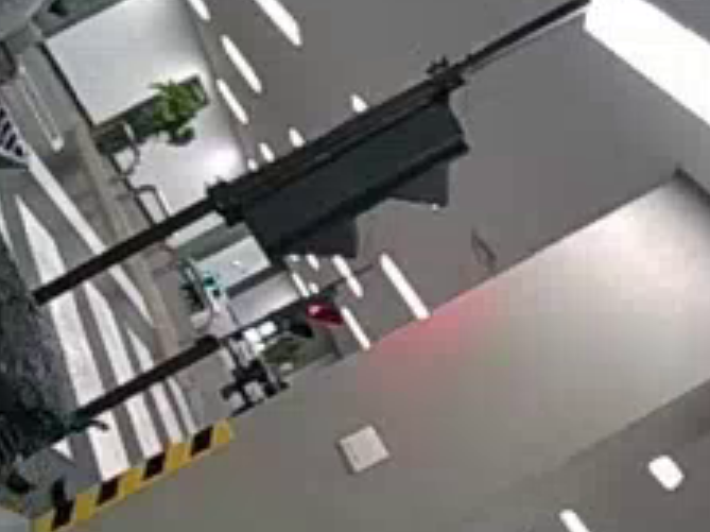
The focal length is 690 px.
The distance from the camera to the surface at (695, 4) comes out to 2.36 metres.
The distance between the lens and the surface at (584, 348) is 2.43 metres.
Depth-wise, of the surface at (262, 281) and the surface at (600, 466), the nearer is the surface at (600, 466).
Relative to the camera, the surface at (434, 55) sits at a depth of 4.29 metres.
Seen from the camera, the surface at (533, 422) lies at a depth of 2.31 metres.
